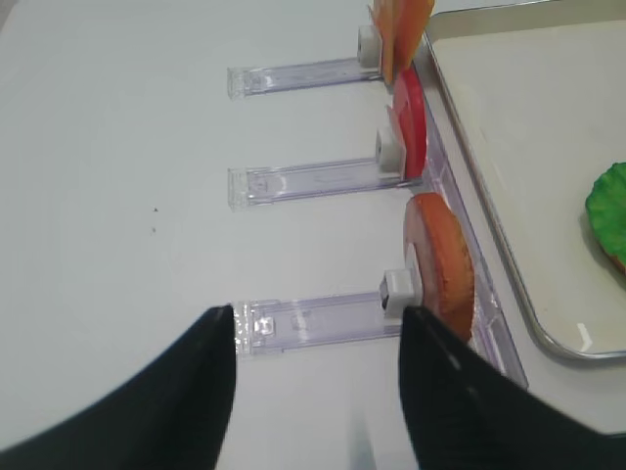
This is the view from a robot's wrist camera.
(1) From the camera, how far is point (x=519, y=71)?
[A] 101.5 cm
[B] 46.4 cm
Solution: B
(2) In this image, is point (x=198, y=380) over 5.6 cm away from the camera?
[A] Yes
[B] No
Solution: A
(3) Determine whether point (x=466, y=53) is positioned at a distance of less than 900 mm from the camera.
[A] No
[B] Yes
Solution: B
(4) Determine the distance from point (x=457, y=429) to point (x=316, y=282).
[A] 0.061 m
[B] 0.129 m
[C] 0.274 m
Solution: C
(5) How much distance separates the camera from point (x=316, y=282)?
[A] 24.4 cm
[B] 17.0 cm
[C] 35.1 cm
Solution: C
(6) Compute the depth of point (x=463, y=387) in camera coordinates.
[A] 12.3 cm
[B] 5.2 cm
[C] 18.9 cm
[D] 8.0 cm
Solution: D
